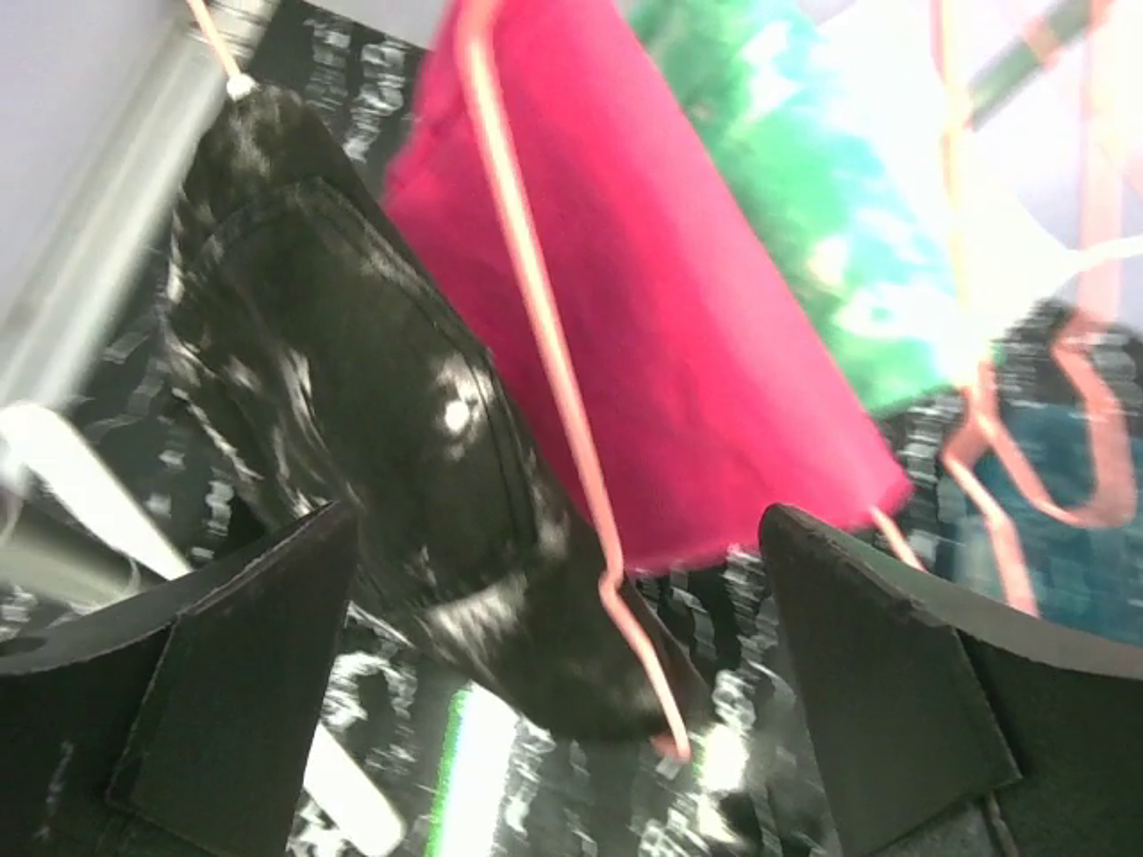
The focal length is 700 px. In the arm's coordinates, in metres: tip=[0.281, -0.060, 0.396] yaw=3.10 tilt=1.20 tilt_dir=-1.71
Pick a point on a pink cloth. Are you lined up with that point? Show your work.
Pink cloth: at (724, 415)
Where the gripper would land if lowered vertically: (431, 626)
Gap right in the image ~ 0.089 m
Gap up in the image ~ 0.069 m
Image right, in the arm's axes = (cos(yaw), sin(yaw)) = (cos(3.10), sin(3.10)) = (-0.999, 0.042)
Image up, in the arm's axes = (-sin(yaw), cos(yaw)) = (-0.042, -0.999)
Move = gap right * image right + gap up * image up = 0.089 * (-0.999, 0.042) + 0.069 * (-0.042, -0.999) = (-0.092, -0.065) m
Target = tip + move = (0.281, -0.060) + (-0.092, -0.065) = (0.189, -0.125) m
Length of the move = sqrt((-0.092)**2 + (-0.065)**2) = 0.113 m
Lined up (within 0.02 m)? 0.113 >= 0.02, so no
